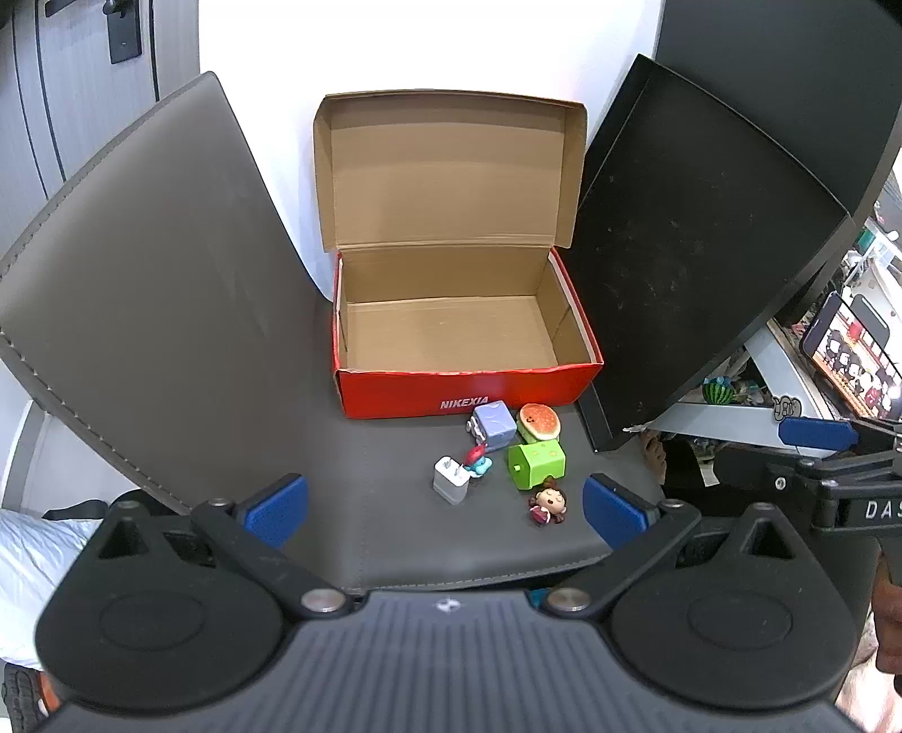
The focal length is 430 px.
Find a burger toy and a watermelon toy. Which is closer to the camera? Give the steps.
Burger toy: pixel (539, 422), depth ≈ 60.2 cm
Watermelon toy: pixel (716, 390), depth ≈ 47.5 cm
Comparison: 47.5 < 60.2
Answer: watermelon toy
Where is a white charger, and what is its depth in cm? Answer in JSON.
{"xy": [450, 480], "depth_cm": 52.9}
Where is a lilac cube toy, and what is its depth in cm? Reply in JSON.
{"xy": [494, 424], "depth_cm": 57.4}
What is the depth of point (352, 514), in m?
0.54
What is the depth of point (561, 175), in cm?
58.3
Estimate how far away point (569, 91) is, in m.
0.48
